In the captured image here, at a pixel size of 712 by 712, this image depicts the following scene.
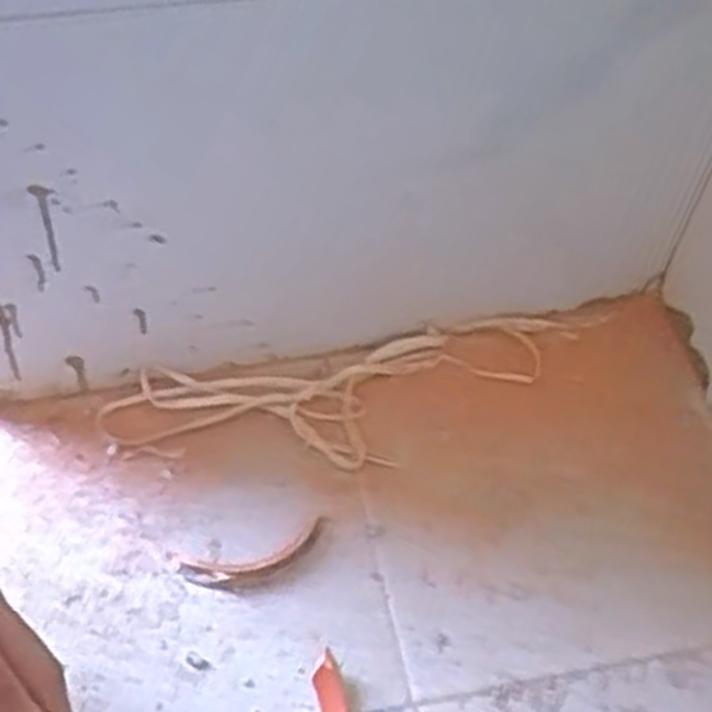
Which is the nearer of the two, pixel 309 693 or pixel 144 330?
pixel 309 693

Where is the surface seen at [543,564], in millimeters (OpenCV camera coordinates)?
(117, 130, 644)

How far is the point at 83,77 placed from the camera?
499mm

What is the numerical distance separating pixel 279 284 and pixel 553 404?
0.698 ft

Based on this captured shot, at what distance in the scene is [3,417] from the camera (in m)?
0.676

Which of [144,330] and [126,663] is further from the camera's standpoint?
[144,330]

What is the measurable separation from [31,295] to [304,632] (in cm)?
25.4

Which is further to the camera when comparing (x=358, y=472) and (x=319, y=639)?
(x=358, y=472)

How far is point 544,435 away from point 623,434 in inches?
2.12

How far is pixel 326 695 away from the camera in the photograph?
1.839 feet

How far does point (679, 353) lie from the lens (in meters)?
0.751

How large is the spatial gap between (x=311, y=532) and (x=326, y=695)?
10.9 centimetres

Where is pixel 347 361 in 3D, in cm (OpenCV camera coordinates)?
(-0.6, 0.4, 72.2)

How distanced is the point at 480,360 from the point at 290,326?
142 millimetres

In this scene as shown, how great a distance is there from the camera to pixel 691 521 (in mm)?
675

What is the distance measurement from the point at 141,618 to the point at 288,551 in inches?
3.73

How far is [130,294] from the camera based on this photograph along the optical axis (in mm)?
633

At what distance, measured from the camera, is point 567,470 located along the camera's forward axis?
0.688 metres

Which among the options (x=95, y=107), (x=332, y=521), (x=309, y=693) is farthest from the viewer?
(x=332, y=521)

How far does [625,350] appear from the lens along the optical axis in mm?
754

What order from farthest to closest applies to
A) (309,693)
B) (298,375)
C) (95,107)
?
(298,375) → (309,693) → (95,107)

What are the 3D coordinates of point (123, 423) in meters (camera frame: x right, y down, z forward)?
(-0.151, 0.044, 0.673)

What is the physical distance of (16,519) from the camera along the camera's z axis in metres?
0.631
